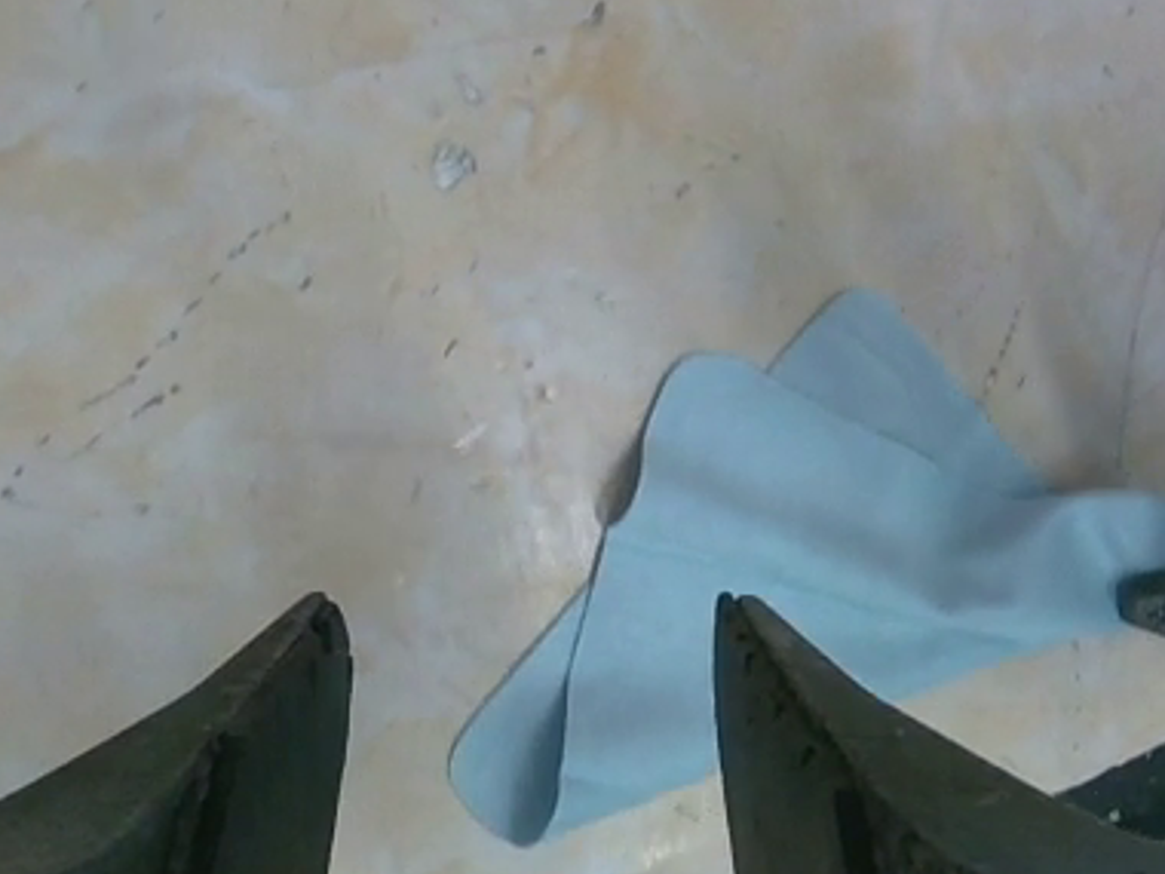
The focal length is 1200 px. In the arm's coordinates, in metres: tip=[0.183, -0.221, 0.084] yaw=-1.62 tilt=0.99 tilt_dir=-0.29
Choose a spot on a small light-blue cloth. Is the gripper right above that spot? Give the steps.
Small light-blue cloth: at (838, 486)
Going straight down, the gripper lands at: (398, 610)
Offset right in the image ~ 0.094 m
Offset up in the image ~ 0.024 m
Image right, in the arm's axes = (cos(yaw), sin(yaw)) = (cos(-1.62), sin(-1.62)) = (-0.049, -0.999)
Image up, in the arm's axes = (-sin(yaw), cos(yaw)) = (0.999, -0.049)
Move = offset right * image right + offset up * image up = 0.094 * (-0.049, -0.999) + 0.024 * (0.999, -0.049) = (0.019, -0.095) m
Target = tip + move = (0.183, -0.221) + (0.019, -0.095) = (0.202, -0.316) m
Length of the move = sqrt(0.019**2 + (-0.095)**2) = 0.097 m
Lined up (within 0.02 m)? 0.097 >= 0.02, so no
